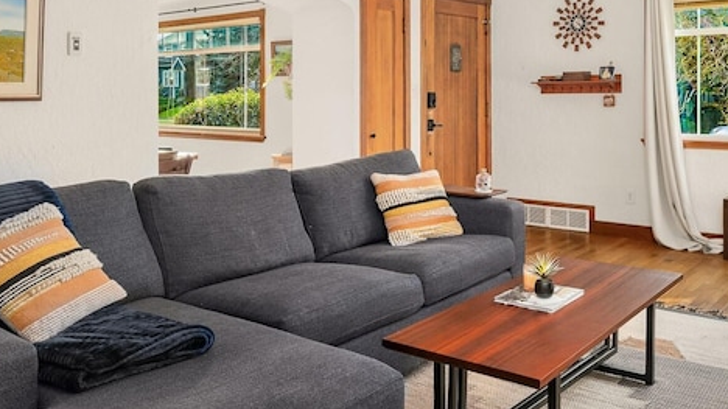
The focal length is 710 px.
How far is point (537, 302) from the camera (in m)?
2.75
